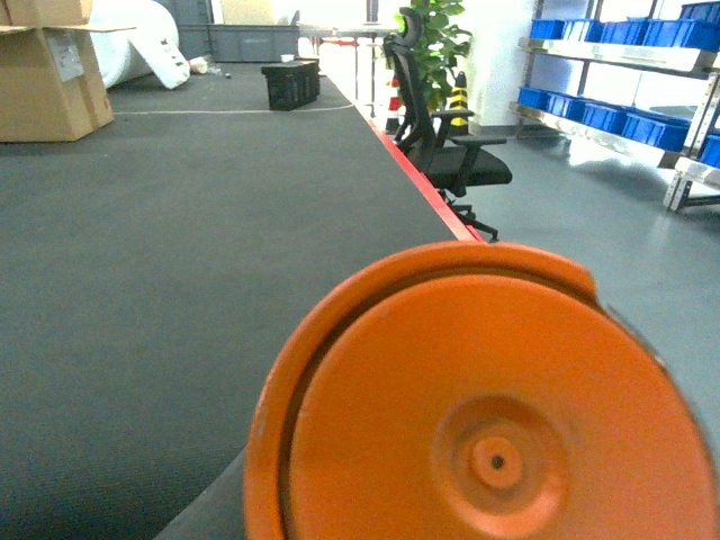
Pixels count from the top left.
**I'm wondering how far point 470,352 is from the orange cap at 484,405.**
Point 470,352 lies at a distance from the orange cap at 484,405 of about 0.9 centimetres.

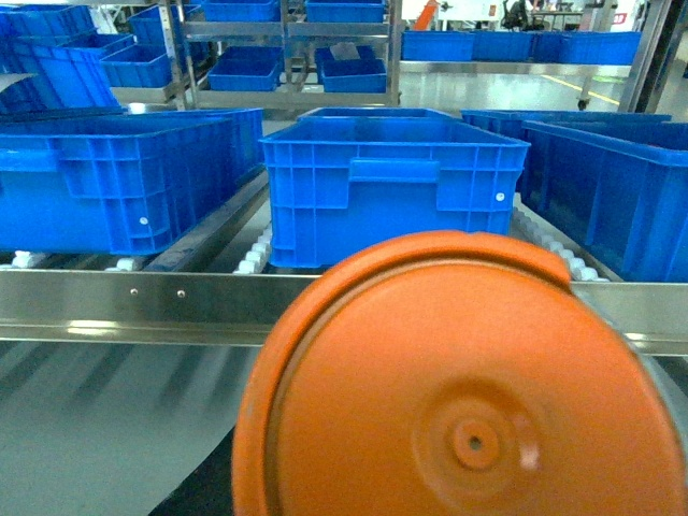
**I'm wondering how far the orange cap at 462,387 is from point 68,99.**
The orange cap at 462,387 lies at a distance from point 68,99 of about 131.8 centimetres.

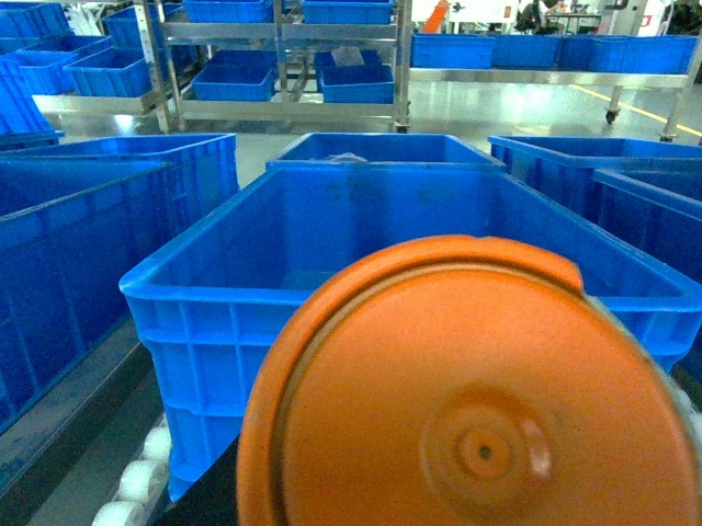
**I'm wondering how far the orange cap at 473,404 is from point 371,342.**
The orange cap at 473,404 lies at a distance from point 371,342 of about 2.1 centimetres.

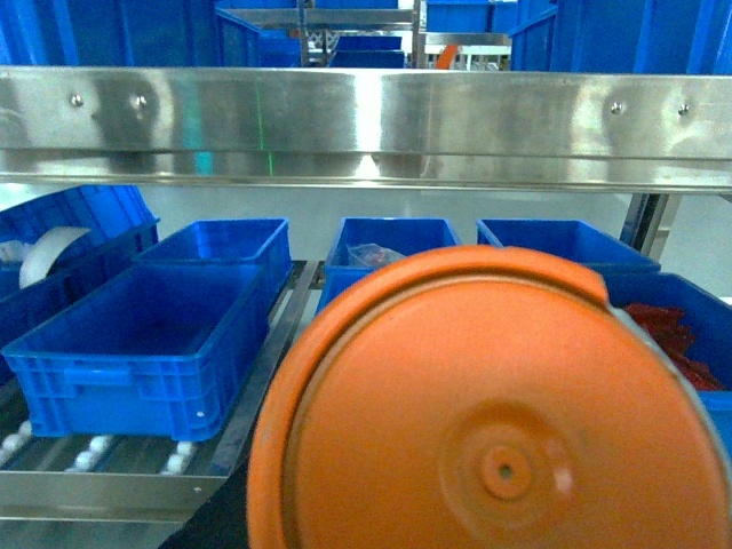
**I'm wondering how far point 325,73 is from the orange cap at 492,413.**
Point 325,73 lies at a distance from the orange cap at 492,413 of about 35.4 centimetres.

